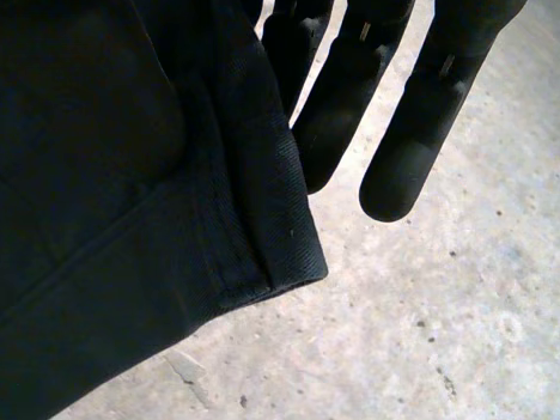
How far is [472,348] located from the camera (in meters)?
0.650

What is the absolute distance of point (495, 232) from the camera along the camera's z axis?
2.470ft

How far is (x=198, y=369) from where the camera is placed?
20.13 inches

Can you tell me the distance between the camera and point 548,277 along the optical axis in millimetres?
755

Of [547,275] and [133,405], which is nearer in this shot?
[133,405]

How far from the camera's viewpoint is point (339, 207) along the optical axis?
66.8 cm

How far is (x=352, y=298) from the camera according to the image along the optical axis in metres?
0.616

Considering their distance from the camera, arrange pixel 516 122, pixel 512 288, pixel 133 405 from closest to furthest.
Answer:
pixel 133 405 < pixel 512 288 < pixel 516 122

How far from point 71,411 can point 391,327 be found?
0.391 meters

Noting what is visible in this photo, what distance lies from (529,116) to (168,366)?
784 millimetres

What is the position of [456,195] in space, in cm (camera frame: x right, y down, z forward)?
(27.3, -2.2, 75.5)

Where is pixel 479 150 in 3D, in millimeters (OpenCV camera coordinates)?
(333, -101, 817)

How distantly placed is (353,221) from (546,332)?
32.6cm

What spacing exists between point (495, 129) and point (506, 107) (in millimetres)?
69

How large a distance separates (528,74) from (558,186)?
0.251 metres

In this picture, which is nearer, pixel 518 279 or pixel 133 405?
pixel 133 405

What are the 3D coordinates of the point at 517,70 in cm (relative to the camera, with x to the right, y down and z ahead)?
(46.3, -27.4, 95.4)

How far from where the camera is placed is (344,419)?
0.548m

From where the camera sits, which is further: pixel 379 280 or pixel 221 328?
pixel 379 280

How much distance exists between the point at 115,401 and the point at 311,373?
0.728 feet

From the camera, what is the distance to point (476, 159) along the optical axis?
2.640ft

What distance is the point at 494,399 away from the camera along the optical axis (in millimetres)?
630

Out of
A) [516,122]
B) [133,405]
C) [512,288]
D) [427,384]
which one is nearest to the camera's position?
[133,405]
